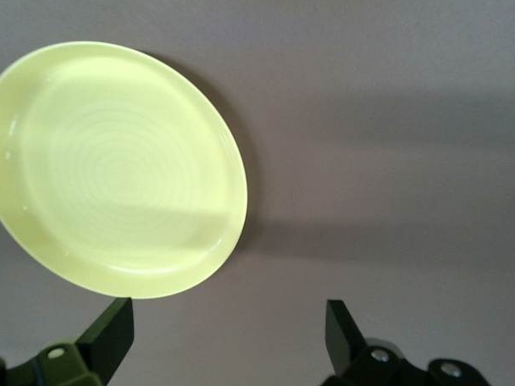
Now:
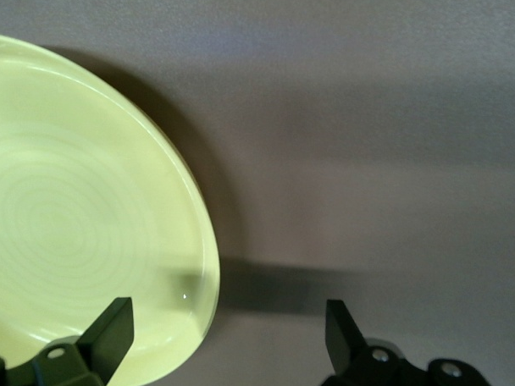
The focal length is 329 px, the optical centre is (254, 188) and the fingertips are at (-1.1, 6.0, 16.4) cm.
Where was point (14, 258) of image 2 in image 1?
[91, 205]
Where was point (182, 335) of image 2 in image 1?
[208, 264]
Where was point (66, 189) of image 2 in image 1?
[137, 152]
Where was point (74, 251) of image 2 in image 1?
[139, 202]
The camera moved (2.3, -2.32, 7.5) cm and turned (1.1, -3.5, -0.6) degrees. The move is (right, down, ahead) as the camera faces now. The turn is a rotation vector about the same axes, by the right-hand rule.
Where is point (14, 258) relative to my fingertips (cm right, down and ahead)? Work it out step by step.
In image 1: (91, 205)
Lens distortion: small
Corrected for the turn = (91, 205) rotated by (-1.1, 3.5, 0.6) degrees = (115, 209)
Parallax in x = 115 − 14 = 101 px
Pixels from centre = 115 − 254 = -139 px
Depth = (focal length × move right − pixels from centre × move ahead) / parallax = (329 × 2.3 − (-139) × 7.5) / 101 = (756.7 − (-1042.5)) / 101 = 1799.2 / 101 = 17.8 cm
Right of the camera ≈ -13.2 cm
Down from the camera ≈ 3.9 cm
Offset = (right, down, depth) − fingertips = (-13.2, 3.9, 17.8) − (-1.1, 6.0, 16.4) = (-12.1, -2.1, 1.4) cm
If I closed now, would that point be between the fingertips? no
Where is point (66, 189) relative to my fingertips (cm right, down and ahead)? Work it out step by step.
In image 1: (137, 152)
Lens distortion: small
Corrected for the turn = (137, 152) rotated by (-1.1, 3.5, 0.6) degrees = (160, 158)
Parallax in x = 160 − 66 = 94 px
Pixels from centre = 160 − 254 = -94 px
Depth = (focal length × move right − pixels from centre × move ahead) / parallax = (329 × 2.3 − (-94) × 7.5) / 94 = (756.7 − (-705)) / 94 = 1461.7 / 94 = 15.6 cm
Right of the camera ≈ -9.1 cm
Down from the camera ≈ 0.0 cm
Offset = (right, down, depth) − fingertips = (-9.1, 0.0, 15.6) − (-1.1, 6.0, 16.4) = (-8.0, -6.0, -0.8) cm
If I closed now, would that point be between the fingertips? no
